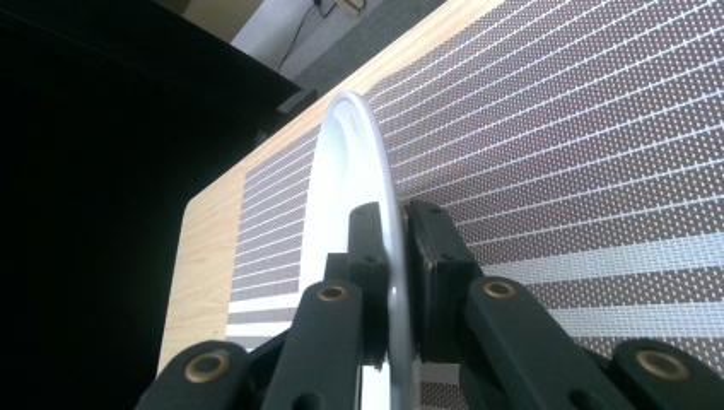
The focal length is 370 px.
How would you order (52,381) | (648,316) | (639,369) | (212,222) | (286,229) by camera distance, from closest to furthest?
1. (639,369)
2. (648,316)
3. (286,229)
4. (212,222)
5. (52,381)

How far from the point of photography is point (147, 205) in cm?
128.3

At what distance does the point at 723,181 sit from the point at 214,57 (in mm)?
1422

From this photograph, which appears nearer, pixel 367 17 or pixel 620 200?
pixel 620 200

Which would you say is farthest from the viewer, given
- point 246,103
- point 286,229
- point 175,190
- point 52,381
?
point 246,103

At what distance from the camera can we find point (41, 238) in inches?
41.45

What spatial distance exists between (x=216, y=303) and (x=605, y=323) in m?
0.386

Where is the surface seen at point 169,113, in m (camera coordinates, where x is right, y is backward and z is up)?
(-0.736, -1.415, 0.353)

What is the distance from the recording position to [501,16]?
0.709 ft

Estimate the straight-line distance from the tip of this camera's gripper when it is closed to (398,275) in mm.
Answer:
33

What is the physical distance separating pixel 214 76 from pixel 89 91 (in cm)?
40.1

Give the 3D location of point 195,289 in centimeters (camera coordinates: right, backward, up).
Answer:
(-21.6, -47.9, -10.9)

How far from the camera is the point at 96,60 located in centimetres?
120.4

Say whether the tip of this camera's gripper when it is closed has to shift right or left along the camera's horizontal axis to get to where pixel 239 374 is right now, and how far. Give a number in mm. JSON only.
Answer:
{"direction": "left", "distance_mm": 27}

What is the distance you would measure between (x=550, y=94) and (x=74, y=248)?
1.338 m

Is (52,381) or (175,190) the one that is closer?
(52,381)

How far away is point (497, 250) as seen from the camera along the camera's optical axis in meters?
0.183

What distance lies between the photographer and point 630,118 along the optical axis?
0.153 metres

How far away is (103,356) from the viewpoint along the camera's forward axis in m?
1.082

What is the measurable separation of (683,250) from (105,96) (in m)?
1.559

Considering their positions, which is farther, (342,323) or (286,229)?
(286,229)

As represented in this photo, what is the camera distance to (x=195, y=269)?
1.630 feet

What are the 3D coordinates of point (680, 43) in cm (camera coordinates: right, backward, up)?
(12.7, -14.6, 6.4)

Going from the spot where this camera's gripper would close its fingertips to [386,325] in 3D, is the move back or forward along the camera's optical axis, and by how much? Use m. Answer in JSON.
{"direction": "back", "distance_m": 0.034}

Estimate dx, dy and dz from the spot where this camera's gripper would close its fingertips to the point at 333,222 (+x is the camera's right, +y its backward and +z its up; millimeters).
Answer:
(-25, -102, -3)

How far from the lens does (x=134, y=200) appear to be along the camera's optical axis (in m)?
1.254

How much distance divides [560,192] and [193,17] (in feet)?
5.793
